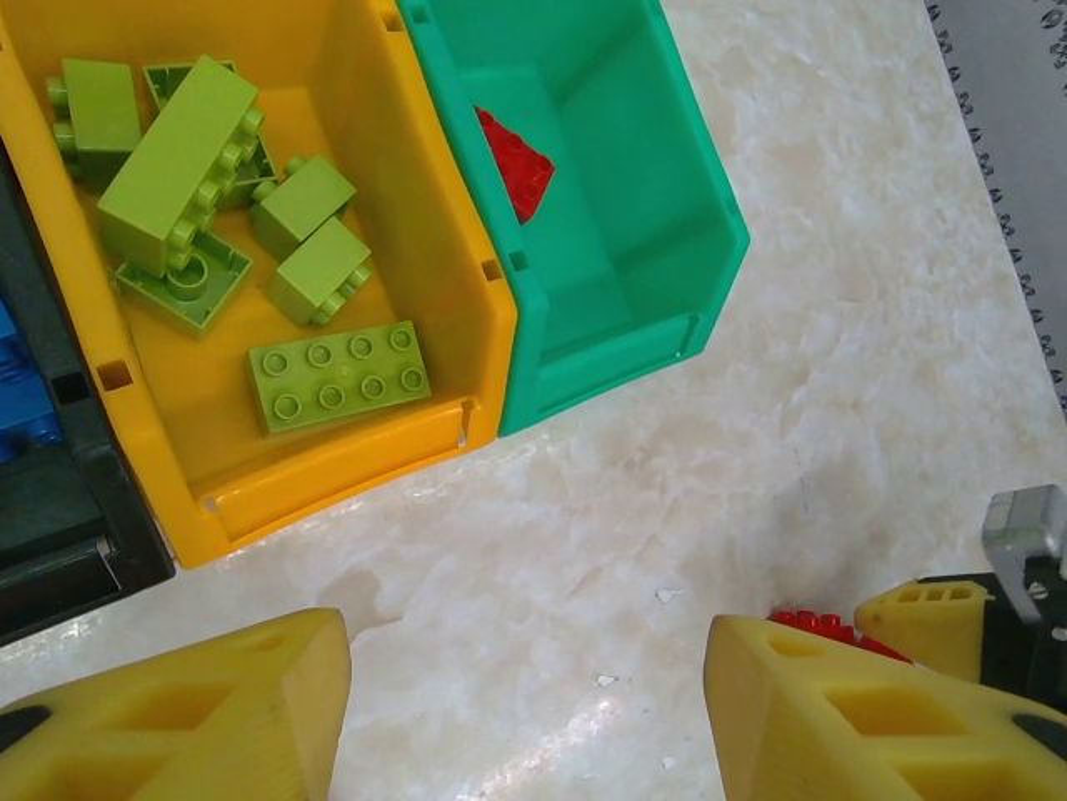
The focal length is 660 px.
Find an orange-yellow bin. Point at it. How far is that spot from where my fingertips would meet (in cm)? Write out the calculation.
Where the fingertips would meet: at (528, 645), depth: about 9.4 cm
Orange-yellow bin: at (330, 62), depth: about 24.9 cm
Forward = object depth - fingertip depth = 24.9 - 9.4 = 15.5 cm
Right of the fingertips: about -7.4 cm
Down from the fingertips: about -16.5 cm
Straight-line distance = sqrt(forward^2 + right^2 + down^2) = sqrt(15.5^2 + (-7.4)^2 + (-16.5)^2) = 23.8 cm
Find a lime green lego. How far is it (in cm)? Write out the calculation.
Position in the image: (335, 376)
Edges: (258, 392), (421, 356)
Apparent size = sqrt((421 - 258)^2 + (392 - 356)^2) = 167 px
Actual size: about 6.3 cm
Distance = focal length * actual size / apparent size = 660 * 6.3 / 167 = 24.9 cm
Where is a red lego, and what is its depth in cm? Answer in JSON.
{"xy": [527, 171], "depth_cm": 29.8}
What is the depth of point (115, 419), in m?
0.161
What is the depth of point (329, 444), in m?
0.220
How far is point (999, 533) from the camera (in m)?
0.246
